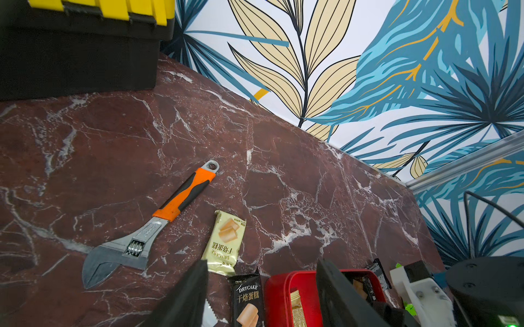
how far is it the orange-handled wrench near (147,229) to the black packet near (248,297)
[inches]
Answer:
5.9 inches
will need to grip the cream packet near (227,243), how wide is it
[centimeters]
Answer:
4.5 centimeters
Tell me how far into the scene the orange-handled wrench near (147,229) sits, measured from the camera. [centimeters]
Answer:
22.6 centimeters
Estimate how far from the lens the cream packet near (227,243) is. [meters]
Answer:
0.256 meters
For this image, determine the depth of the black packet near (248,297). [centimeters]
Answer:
23.4 centimeters
